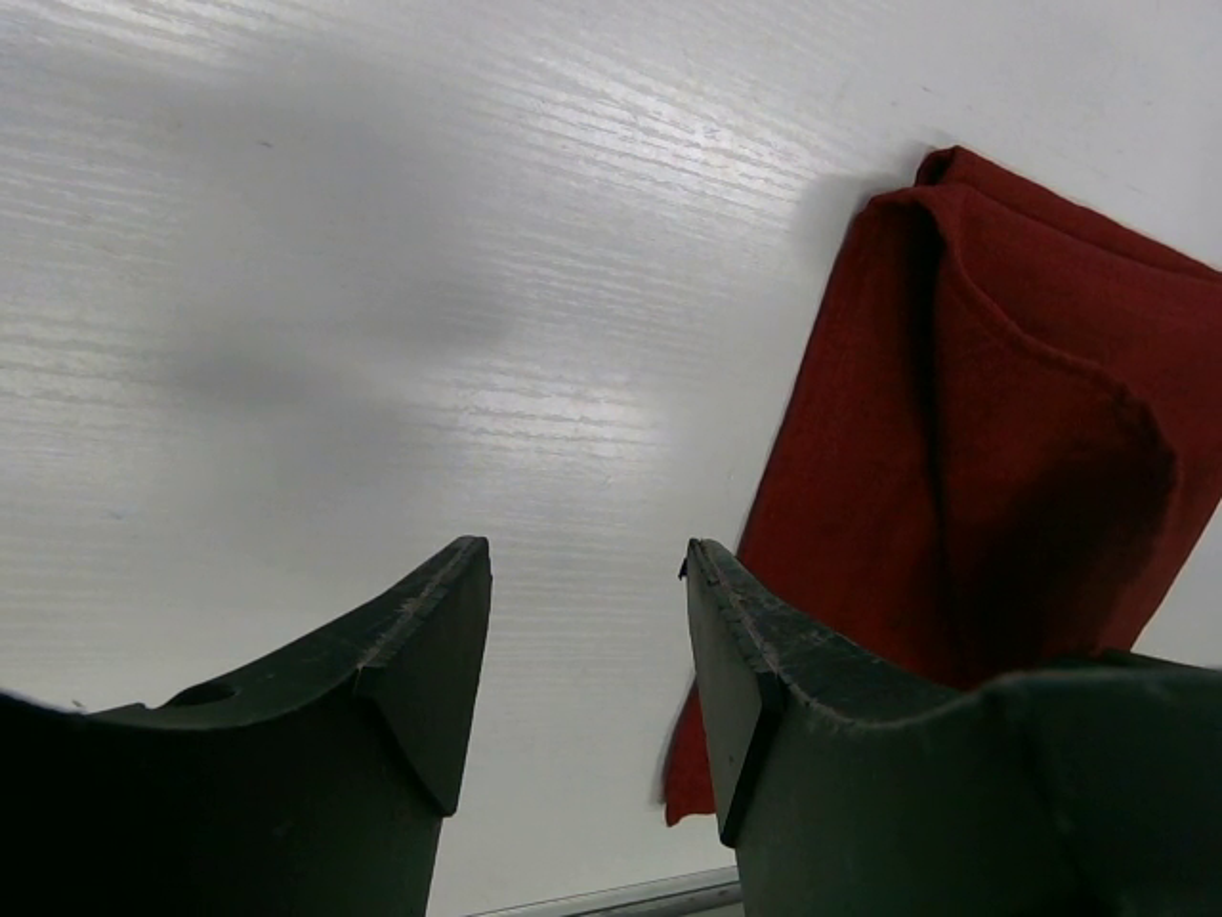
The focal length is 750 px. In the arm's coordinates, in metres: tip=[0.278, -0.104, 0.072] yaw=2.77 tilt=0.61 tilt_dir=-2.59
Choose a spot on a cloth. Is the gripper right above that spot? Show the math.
Cloth: at (990, 488)
Spot straight below the gripper: (502, 441)
Offset right in the picture ≈ 0.179 m
Offset up in the picture ≈ -0.043 m
Picture right, in the arm's axes = (cos(yaw), sin(yaw)) = (cos(2.77), sin(2.77)) = (-0.932, 0.363)
Picture up, in the arm's axes = (-sin(yaw), cos(yaw)) = (-0.363, -0.932)
Move = offset right · picture right + offset up · picture up = 0.179 · (-0.932, 0.363) + (-0.043) · (-0.363, -0.932) = (-0.151, 0.105) m
Goal = tip + move = (0.278, -0.104) + (-0.151, 0.105) = (0.127, 0.001) m
Distance to move = √((-0.151)² + 0.105²) = 0.184 m
Lined up (within 0.02 m)? 0.184 ≥ 0.02, so no
